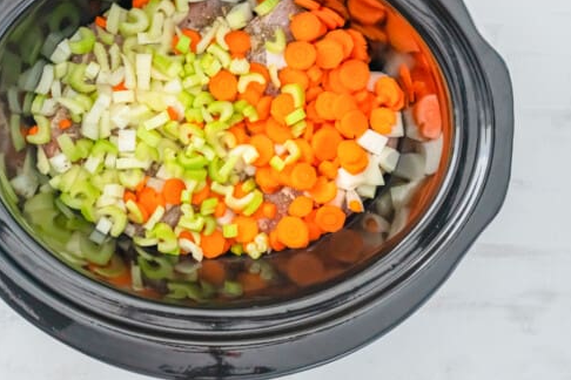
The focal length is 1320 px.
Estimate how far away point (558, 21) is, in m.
0.951
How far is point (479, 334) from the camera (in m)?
0.958
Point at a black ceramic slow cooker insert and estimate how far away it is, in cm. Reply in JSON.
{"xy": [227, 287], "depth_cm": 89.0}
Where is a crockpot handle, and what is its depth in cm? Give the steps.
Pixel: (497, 140)
Edges: (483, 229), (495, 51)
Apparent span = sqrt((495 - 483)^2 + (229 - 51)^2) = 178 px
Real span: about 11.3 cm
Depth = focal length * real span / apparent span = 1320 * 11.3 / 178 = 83.8 cm
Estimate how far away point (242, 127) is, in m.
0.922
